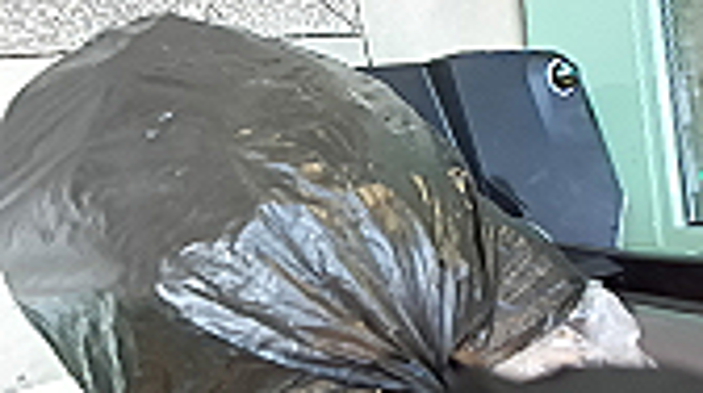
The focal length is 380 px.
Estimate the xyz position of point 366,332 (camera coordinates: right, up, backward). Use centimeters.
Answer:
(0.4, -4.1, -11.5)

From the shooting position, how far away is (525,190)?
1.768ft

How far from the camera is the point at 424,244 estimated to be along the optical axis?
0.408 feet

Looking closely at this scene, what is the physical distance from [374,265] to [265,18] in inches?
30.16

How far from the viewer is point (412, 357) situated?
0.375ft

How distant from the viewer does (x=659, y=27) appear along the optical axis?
75.9 centimetres

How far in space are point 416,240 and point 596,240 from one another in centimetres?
55.5

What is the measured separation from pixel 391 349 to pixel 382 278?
0.021m

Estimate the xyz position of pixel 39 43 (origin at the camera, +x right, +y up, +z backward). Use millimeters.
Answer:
(-521, 256, -634)

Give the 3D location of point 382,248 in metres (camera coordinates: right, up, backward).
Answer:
(0.010, -0.017, -0.123)

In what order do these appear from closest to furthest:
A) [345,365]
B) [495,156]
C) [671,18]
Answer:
[345,365] < [495,156] < [671,18]

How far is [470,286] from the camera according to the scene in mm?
126

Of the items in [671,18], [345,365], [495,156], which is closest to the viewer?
[345,365]

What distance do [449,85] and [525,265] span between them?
1.452ft

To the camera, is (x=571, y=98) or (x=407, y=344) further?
(x=571, y=98)

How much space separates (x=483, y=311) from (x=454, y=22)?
33.93 inches

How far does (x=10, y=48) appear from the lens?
623mm

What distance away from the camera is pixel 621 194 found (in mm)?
592

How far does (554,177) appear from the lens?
555 millimetres

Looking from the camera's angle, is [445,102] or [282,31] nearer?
[445,102]

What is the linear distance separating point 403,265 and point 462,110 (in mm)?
459

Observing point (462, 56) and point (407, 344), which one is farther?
point (462, 56)

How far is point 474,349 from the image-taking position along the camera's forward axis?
0.121m
